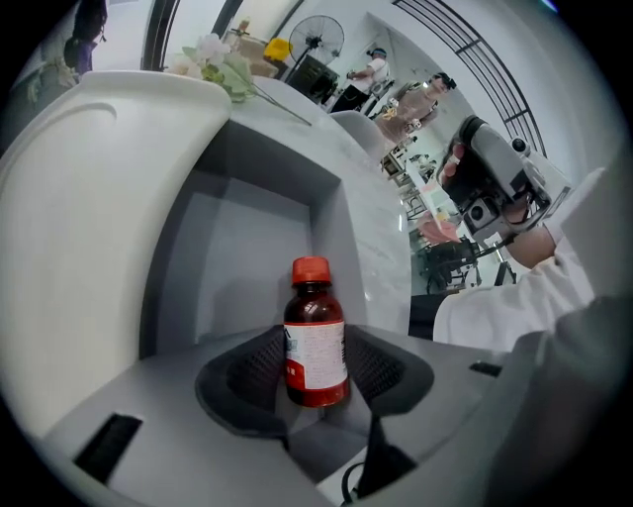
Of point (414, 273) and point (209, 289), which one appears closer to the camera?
point (209, 289)

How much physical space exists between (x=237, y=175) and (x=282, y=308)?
0.132 meters

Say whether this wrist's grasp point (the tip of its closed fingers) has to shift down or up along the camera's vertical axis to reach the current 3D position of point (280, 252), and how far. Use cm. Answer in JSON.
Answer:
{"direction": "up", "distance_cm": 5.4}

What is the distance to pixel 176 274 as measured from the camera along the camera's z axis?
82 millimetres

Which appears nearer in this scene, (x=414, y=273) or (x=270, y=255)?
(x=270, y=255)

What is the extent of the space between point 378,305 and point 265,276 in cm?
17.5

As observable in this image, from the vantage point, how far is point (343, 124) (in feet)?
1.870

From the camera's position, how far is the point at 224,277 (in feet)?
0.339

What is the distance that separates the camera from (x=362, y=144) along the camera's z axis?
585 mm

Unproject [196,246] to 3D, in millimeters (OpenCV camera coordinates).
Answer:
(-91, -5, 96)

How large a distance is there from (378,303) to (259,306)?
0.581 feet

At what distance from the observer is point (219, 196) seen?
117 mm

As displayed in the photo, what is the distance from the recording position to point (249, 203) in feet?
0.441

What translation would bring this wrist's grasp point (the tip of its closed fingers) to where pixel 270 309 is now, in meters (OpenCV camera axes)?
(-0.046, -0.006, 0.007)

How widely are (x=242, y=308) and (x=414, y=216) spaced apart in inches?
161.82

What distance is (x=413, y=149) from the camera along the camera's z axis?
10.424 feet

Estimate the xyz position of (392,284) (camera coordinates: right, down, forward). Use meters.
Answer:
(0.141, 0.059, 0.256)

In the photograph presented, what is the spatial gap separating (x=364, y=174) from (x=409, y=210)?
3.888 meters

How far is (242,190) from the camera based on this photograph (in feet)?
0.435

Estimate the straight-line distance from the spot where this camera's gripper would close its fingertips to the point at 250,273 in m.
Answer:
0.072

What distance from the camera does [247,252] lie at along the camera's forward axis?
0.397 feet

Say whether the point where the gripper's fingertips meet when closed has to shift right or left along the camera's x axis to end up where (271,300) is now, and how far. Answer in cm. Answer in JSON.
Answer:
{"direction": "left", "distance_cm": 4.5}

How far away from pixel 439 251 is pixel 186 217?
373.3 cm

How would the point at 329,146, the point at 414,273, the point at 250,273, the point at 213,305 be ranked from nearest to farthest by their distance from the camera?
the point at 213,305
the point at 250,273
the point at 329,146
the point at 414,273

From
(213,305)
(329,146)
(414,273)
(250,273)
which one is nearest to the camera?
(213,305)

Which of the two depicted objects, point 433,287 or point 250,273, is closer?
point 250,273

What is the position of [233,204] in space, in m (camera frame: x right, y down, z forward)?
(-0.075, -0.045, 0.124)
